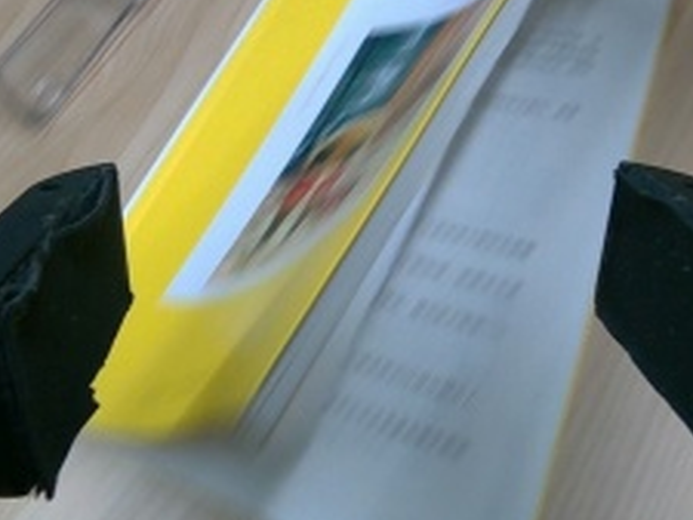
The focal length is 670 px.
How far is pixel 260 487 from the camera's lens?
0.599 feet

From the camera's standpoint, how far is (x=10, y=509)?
0.190m

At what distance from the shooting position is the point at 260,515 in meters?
0.179

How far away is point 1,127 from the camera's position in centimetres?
26.8

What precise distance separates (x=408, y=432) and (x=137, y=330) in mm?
90

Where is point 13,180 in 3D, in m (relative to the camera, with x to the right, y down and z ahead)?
(-0.129, -0.031, 0.253)

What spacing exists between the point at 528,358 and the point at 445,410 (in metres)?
0.027

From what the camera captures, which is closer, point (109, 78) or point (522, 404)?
point (522, 404)

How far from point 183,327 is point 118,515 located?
56mm

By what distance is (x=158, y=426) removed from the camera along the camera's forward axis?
192 millimetres

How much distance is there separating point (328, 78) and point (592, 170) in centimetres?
10.2

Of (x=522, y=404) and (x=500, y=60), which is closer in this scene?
(x=522, y=404)

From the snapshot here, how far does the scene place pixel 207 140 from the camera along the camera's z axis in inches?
9.70

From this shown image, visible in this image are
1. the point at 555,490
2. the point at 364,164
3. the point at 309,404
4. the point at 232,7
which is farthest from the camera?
the point at 232,7

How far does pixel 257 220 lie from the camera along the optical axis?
0.224 m

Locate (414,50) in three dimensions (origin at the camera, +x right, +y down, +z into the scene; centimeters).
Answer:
(2.5, -7.9, 25.0)

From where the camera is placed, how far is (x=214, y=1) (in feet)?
0.942
